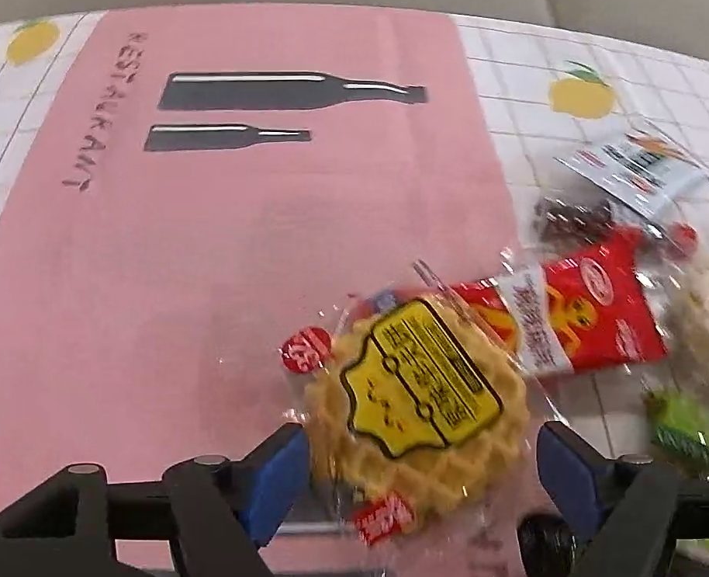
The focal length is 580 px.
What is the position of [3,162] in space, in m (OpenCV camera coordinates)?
(-0.223, -0.078, 0.310)

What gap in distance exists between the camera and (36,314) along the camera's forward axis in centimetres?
25.5

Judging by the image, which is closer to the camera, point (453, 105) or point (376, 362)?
point (376, 362)

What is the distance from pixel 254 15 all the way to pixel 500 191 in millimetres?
247

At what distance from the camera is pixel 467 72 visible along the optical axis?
15.44 inches

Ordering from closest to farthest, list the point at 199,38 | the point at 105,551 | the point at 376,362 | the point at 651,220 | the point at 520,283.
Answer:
1. the point at 105,551
2. the point at 376,362
3. the point at 520,283
4. the point at 651,220
5. the point at 199,38

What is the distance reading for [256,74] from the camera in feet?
1.215

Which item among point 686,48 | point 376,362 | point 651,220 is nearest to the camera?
point 376,362

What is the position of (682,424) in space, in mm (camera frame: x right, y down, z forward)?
(135, 57, 209)

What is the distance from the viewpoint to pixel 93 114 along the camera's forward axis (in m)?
0.338

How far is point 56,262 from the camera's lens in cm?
27.3

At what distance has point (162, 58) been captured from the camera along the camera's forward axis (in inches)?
14.79

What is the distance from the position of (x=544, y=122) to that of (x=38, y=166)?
328 millimetres

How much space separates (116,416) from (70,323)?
5.6 centimetres

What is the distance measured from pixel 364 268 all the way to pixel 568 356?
0.107m

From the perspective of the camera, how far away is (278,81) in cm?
36.5

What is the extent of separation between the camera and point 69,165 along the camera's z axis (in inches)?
12.25

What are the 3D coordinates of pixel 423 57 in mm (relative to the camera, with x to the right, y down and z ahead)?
(47, -168, 398)

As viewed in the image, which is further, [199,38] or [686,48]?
[686,48]

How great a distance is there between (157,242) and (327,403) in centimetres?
13.4

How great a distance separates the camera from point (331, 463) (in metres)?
0.209

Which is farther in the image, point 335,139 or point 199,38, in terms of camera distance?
point 199,38
